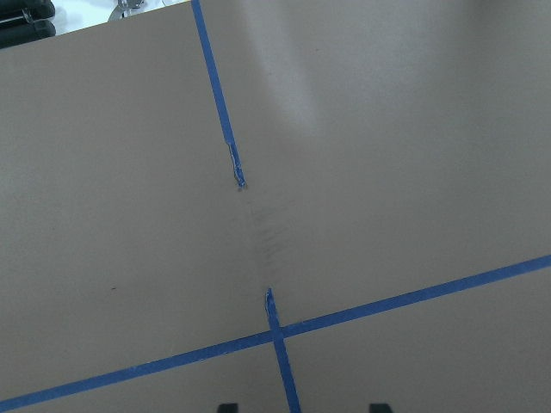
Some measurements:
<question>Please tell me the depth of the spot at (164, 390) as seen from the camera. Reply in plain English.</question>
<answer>363 millimetres.</answer>
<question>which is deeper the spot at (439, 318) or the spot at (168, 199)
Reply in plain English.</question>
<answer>That would be the spot at (168, 199).</answer>
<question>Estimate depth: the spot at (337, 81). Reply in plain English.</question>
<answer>Estimated at 443 millimetres.</answer>
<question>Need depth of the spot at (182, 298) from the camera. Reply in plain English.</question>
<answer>Depth: 386 millimetres.</answer>
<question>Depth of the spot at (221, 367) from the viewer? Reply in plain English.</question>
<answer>365 millimetres.</answer>
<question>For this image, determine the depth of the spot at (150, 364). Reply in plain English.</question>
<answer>About 370 millimetres.</answer>
